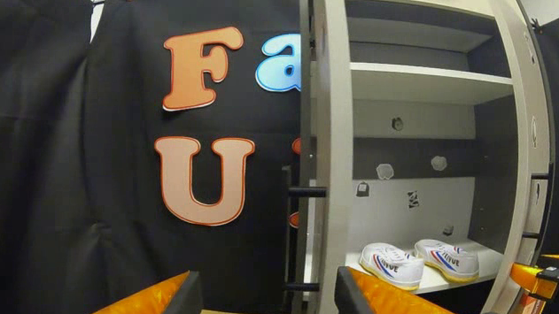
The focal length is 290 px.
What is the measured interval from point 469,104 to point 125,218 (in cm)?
116.4

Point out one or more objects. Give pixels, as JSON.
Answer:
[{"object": "black bar handle", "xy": [288, 232]}]

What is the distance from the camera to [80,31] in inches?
29.40

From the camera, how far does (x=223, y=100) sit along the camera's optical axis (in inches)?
33.02

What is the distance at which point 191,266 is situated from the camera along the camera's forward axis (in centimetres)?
89.3

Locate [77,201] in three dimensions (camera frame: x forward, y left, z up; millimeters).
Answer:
(721, 632, -168)

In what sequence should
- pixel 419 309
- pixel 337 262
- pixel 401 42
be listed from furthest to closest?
pixel 401 42
pixel 337 262
pixel 419 309

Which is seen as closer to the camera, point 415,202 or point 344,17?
point 344,17

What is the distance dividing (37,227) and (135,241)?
0.36 meters

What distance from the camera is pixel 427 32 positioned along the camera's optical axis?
573 mm

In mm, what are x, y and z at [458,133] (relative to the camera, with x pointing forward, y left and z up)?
(688, -509, 70)

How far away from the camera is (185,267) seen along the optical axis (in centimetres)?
89.5

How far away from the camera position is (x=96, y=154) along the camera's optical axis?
2.567 feet

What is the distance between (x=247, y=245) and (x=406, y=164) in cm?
55.5

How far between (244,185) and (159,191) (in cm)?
29.1

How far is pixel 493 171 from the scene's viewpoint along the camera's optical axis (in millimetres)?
596

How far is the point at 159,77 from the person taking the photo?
848 millimetres

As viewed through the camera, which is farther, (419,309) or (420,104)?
(420,104)
